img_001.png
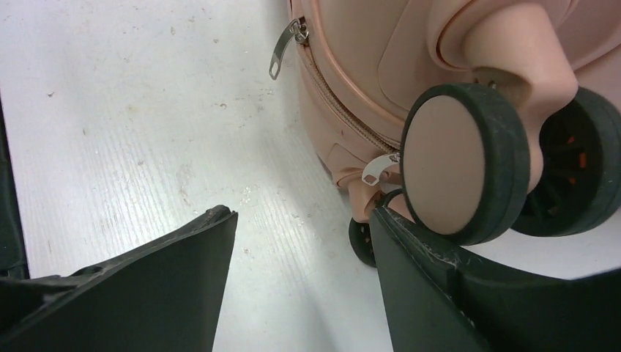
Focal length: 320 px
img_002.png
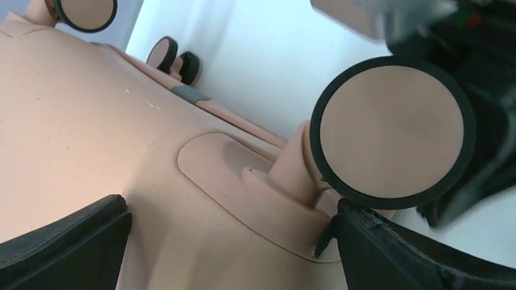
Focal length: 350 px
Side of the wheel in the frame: right.
